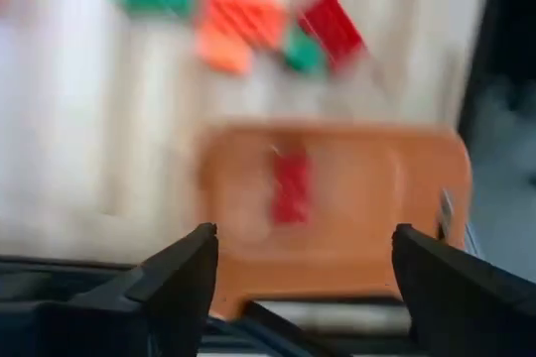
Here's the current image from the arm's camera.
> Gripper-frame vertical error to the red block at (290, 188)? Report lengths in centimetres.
5.0 cm down
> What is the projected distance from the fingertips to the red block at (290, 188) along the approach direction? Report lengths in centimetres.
17.5 cm
